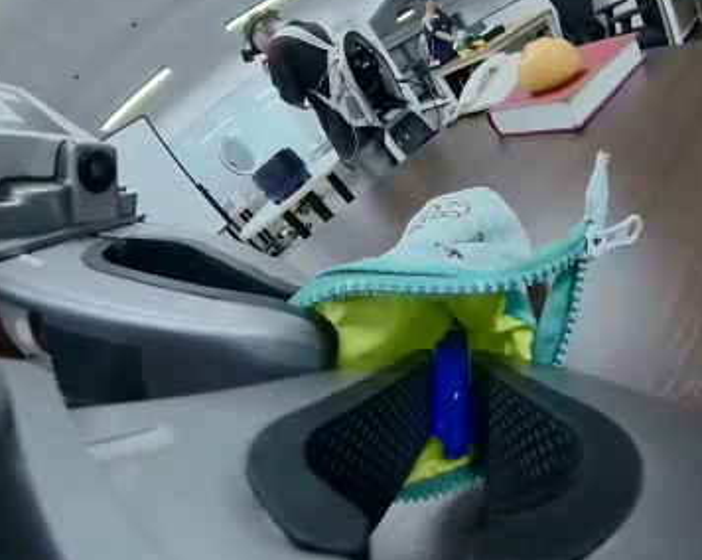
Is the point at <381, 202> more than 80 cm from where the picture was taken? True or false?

False

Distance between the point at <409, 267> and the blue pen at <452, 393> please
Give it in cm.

Around 5.4 cm

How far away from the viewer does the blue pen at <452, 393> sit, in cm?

Around 10.6 cm

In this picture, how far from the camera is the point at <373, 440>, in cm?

Around 8.5 cm

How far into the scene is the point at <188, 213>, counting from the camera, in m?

Around 4.355 m

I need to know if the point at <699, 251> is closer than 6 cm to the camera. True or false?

False

